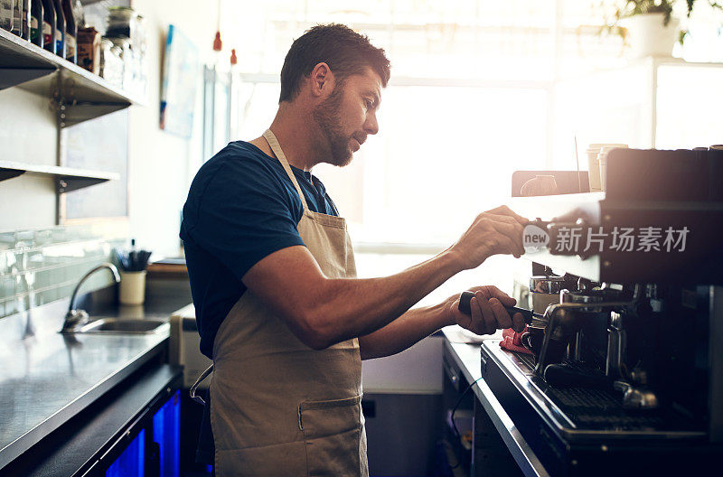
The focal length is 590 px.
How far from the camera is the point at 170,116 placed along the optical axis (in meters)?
3.31

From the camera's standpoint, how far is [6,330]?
6.31 ft

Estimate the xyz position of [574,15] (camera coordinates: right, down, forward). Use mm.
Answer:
(1506, -1576, 4160)

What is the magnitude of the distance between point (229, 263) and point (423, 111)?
349 cm

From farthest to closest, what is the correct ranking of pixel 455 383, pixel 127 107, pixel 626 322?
pixel 127 107 → pixel 455 383 → pixel 626 322

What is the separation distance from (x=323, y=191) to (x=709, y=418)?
0.89 m

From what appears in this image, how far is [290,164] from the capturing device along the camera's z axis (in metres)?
1.29

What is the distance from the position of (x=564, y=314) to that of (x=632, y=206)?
320mm

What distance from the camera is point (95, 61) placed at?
2.01 meters

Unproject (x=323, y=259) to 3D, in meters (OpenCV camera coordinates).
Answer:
(-0.08, 0.04, 1.24)

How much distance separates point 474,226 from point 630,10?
220 centimetres

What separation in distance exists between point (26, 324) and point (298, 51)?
1.46 metres

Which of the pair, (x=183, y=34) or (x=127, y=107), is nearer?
(x=127, y=107)

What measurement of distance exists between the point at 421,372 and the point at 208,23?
9.15 ft

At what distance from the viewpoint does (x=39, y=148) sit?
210cm

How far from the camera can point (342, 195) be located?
4.37 meters

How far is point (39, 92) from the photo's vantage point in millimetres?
2086

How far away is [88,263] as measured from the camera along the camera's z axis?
2.52m

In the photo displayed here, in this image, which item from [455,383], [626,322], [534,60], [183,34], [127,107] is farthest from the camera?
[534,60]

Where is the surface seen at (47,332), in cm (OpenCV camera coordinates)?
(-116, 35, 218)

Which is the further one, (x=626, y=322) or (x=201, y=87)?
(x=201, y=87)

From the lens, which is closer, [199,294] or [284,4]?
[199,294]

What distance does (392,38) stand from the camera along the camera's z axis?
4.25 metres
